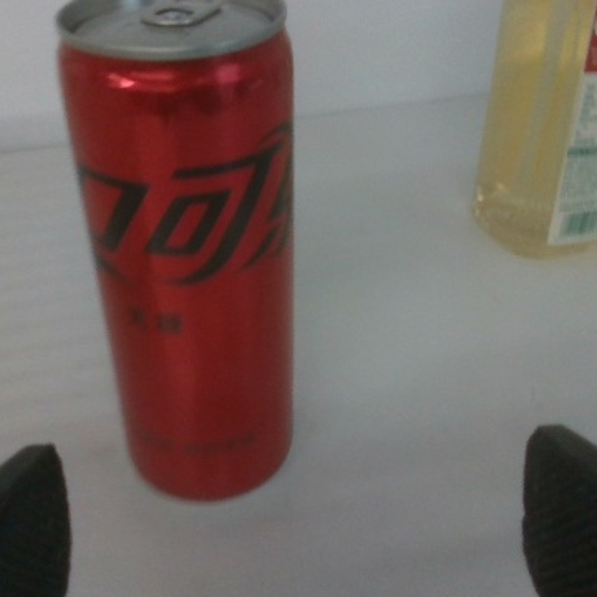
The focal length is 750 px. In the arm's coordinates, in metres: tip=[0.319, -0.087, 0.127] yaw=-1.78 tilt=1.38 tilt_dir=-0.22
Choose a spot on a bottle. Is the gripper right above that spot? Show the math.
Bottle: at (582, 48)
Where the gripper would land: below the image
Gap right in the image ~ 0.119 m
Gap up in the image ~ 0.216 m
Image right, in the arm's axes = (cos(yaw), sin(yaw)) = (cos(-1.78), sin(-1.78)) = (-0.208, -0.978)
Image up, in the arm's axes = (-sin(yaw), cos(yaw)) = (0.978, -0.208)
Move = gap right * image right + gap up * image up = 0.119 * (-0.208, -0.978) + 0.216 * (0.978, -0.208) = (0.186, -0.161) m
New position = tip + move = (0.319, -0.087) + (0.186, -0.161) = (0.505, -0.248) m
Length of the move = sqrt(0.186**2 + (-0.161)**2) = 0.246 m
Lined up (within 0.02 m)? 0.246 >= 0.02, so no
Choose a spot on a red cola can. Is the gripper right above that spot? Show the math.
Red cola can: at (178, 65)
Where the gripper would land: below the image
Gap right in the image ~ -0.023 m
Gap up in the image ~ 0.072 m
Image right, in the arm's axes = (cos(yaw), sin(yaw)) = (cos(-1.78), sin(-1.78)) = (-0.208, -0.978)
Image up, in the arm's axes = (-sin(yaw), cos(yaw)) = (0.978, -0.208)
Move = gap right * image right + gap up * image up = -0.023 * (-0.208, -0.978) + 0.072 * (0.978, -0.208) = (0.075, 0.008) m
New position = tip + move = (0.319, -0.087) + (0.075, 0.008) = (0.394, -0.079) m
Length of the move = sqrt(0.075**2 + 0.008**2) = 0.075 m
Lined up (within 0.02 m)? 0.075 >= 0.02, so no
